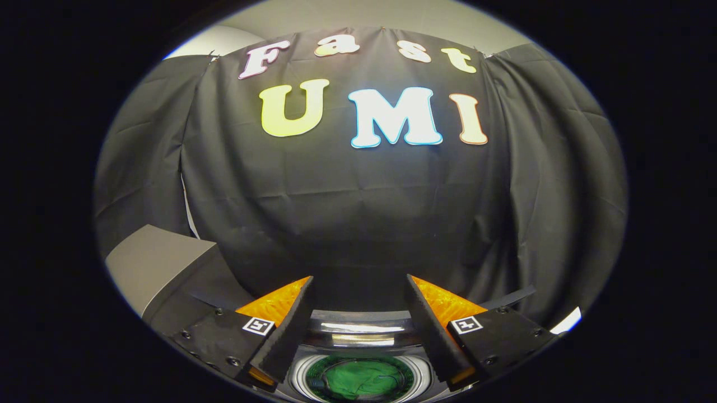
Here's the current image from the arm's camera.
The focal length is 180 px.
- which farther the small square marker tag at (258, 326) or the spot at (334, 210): The spot at (334, 210)
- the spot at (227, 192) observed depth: 0.69m
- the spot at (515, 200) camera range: 0.55m
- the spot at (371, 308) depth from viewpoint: 0.87m
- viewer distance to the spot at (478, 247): 0.80m
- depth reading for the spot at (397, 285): 0.82m
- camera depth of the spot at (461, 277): 0.87m
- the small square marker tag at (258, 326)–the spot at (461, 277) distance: 1.08m
